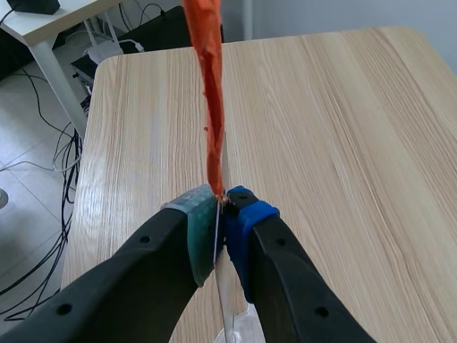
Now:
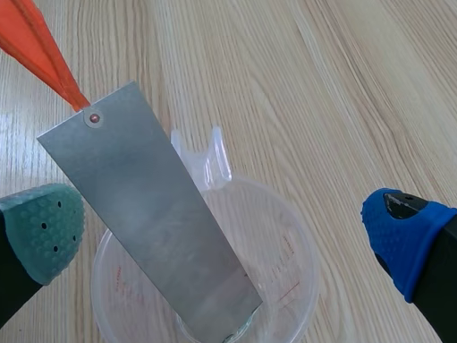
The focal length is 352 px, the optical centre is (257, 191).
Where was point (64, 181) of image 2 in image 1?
hidden
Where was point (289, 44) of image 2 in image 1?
[326, 177]
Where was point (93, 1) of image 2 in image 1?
[184, 142]
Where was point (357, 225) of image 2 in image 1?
[372, 330]
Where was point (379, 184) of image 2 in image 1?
[391, 298]
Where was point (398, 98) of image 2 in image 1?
[409, 224]
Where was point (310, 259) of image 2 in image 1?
out of view
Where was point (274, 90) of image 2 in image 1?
[313, 217]
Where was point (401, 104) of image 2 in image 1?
[411, 229]
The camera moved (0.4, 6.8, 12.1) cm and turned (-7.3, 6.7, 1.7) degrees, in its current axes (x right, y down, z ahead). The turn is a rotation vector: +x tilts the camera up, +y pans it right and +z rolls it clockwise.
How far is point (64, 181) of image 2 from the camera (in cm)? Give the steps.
Same point in image 1: hidden, so can't triangulate
Depth ≈ 26.2 cm
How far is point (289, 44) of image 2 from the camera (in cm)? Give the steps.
Same point in image 1: (326, 177)
Lens distortion: small
With the camera's turn undone = (326, 177) rotated by (7.3, -6.7, -1.7) degrees = (284, 131)
Disparity in y = 131 - 44 = 87 px
Pixels from centre = 131 - 191 = -60 px
Depth = (focal length × move down - pixels from centre × move ahead) / disparity = (352 × 6.8 - (-60) × 12.1) / 87 = (2393.6 - (-726)) / 87 = 3119.6 / 87 = 35.9 cm
